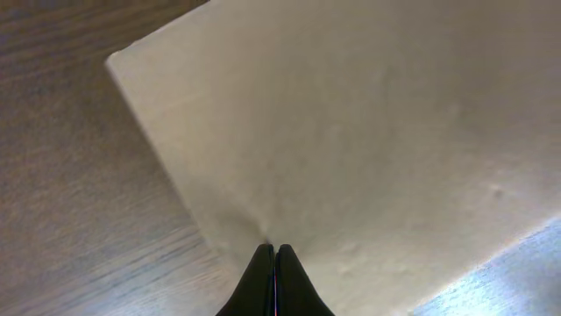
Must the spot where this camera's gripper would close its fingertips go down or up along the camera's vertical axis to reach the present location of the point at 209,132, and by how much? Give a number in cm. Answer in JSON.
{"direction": "up", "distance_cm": 5.2}

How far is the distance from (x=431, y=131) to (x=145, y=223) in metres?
0.229

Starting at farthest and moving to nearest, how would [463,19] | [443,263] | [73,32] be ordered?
[443,263]
[463,19]
[73,32]

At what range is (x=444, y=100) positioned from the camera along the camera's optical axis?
0.217 metres

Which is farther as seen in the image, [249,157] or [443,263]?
[443,263]

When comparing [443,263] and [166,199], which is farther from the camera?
[443,263]

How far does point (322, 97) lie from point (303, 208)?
8.1 cm

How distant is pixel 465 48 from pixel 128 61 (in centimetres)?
24.6

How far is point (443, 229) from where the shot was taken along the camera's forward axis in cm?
23.1

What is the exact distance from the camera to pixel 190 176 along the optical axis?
204 millimetres

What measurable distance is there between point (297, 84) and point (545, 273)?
1.004 ft

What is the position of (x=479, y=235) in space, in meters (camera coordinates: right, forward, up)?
(0.168, 0.240, -0.065)

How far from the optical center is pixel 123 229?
211mm

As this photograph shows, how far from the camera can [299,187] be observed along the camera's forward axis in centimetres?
20.9

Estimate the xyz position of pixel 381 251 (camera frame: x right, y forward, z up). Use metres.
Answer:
(0.079, 0.224, -0.073)

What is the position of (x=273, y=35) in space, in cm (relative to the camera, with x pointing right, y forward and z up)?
(-0.6, 19.5, 8.5)

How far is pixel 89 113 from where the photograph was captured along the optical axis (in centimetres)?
19.8

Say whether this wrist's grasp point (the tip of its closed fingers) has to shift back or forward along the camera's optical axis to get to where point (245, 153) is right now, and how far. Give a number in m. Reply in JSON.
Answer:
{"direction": "forward", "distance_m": 0.107}

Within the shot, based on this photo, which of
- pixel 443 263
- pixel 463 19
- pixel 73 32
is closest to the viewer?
pixel 73 32

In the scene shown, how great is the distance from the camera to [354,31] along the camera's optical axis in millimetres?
201

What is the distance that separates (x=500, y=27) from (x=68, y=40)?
313mm

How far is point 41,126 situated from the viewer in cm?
19.4

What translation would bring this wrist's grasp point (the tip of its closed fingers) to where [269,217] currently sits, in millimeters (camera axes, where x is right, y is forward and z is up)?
(-8, 113, -9)

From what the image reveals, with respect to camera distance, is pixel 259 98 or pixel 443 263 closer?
pixel 259 98

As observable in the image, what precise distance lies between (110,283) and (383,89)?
0.252 meters

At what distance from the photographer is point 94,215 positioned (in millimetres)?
207

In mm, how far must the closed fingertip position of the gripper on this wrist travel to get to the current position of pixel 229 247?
132
